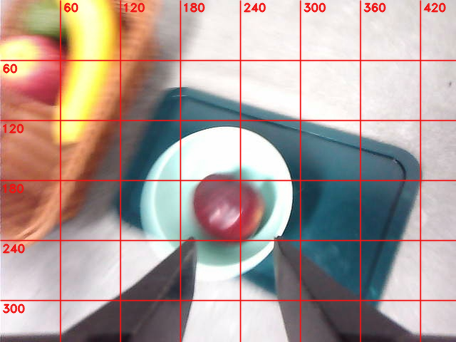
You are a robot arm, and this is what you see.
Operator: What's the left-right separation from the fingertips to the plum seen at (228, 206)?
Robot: left 0.5 cm
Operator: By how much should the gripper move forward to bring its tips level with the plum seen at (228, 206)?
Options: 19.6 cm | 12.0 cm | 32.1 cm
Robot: 12.0 cm
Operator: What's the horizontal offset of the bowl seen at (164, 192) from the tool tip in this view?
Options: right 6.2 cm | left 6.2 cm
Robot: left 6.2 cm
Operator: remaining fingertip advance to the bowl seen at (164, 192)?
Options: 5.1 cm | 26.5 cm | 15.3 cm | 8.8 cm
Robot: 15.3 cm
